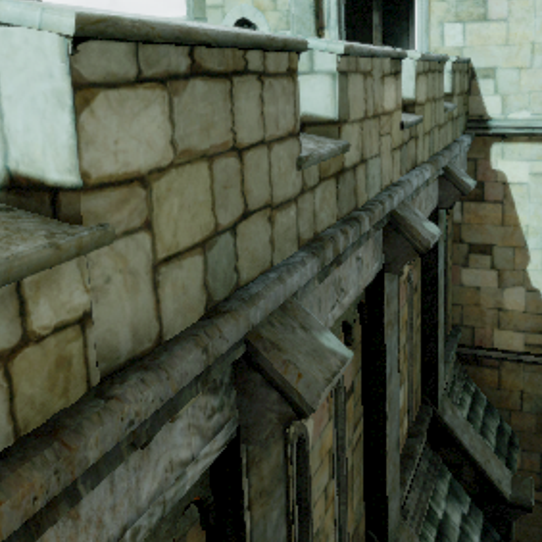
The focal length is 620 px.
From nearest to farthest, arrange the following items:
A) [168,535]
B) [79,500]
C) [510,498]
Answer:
[79,500] → [168,535] → [510,498]

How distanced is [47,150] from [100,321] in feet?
2.32

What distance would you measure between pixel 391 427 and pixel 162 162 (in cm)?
532

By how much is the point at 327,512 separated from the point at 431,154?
4919mm

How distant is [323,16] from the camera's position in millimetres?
12489

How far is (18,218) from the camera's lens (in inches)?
97.1

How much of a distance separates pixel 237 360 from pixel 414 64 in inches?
207

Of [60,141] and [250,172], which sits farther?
[250,172]

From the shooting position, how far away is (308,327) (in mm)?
3887

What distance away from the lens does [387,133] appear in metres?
6.29

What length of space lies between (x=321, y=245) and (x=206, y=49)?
1812mm

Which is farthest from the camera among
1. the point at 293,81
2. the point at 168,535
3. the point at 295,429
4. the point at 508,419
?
the point at 508,419

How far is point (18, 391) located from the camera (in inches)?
90.0

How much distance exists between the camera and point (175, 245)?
2.98 m

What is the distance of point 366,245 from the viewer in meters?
5.85

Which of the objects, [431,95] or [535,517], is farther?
[535,517]

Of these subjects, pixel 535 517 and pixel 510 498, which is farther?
pixel 535 517

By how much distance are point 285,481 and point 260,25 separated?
36.4 feet

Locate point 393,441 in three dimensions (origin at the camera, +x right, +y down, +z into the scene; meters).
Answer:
(1.46, 1.93, 7.38)

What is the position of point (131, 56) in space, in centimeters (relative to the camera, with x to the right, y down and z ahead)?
(-57, -90, 253)

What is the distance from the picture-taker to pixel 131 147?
8.54 feet

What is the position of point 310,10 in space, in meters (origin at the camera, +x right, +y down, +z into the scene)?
(0.83, -5.46, 12.21)

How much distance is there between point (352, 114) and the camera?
518cm
